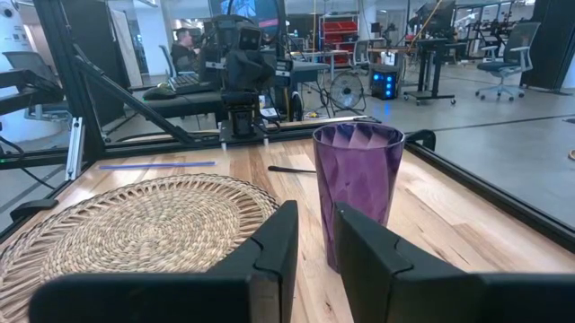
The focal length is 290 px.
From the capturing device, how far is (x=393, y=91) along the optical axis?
16.688 feet

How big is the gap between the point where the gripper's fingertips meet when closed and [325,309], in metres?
0.216

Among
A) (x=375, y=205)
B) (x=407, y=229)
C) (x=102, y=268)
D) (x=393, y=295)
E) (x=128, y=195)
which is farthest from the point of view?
(x=128, y=195)

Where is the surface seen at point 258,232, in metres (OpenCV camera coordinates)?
(-0.008, 0.018, 0.077)

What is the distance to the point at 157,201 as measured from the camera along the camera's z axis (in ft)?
1.611

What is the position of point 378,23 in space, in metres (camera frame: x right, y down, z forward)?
(1.550, -2.437, 4.977)

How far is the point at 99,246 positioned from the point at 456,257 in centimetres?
45.6

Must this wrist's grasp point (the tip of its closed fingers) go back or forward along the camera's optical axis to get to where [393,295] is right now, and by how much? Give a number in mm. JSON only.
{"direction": "back", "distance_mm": 50}

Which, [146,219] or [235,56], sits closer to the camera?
[146,219]

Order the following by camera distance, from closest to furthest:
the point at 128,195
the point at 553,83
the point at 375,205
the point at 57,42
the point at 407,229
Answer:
1. the point at 375,205
2. the point at 407,229
3. the point at 128,195
4. the point at 57,42
5. the point at 553,83

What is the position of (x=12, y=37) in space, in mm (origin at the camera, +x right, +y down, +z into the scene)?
(-2921, -1347, 3040)

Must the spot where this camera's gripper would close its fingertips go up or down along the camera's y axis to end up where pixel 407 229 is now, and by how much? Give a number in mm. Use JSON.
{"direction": "down", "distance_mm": 71}

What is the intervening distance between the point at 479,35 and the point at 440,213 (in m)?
5.583

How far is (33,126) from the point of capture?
10.212 ft

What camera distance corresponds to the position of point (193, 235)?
39.9cm

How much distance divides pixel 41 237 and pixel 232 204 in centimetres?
27.1

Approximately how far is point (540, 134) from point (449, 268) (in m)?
4.190

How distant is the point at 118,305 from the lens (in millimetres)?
35

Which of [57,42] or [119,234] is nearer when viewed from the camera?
[119,234]

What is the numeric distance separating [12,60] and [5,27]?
53.3 cm

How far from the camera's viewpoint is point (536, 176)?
2.322m

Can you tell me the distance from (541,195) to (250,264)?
106.94 inches

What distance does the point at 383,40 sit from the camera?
5.117m

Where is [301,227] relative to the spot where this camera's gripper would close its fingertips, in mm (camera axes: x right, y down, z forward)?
(7, 71, 303)

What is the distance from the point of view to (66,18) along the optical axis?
64.7cm

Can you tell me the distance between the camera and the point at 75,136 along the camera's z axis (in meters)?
0.660

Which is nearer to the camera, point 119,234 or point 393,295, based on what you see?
point 393,295
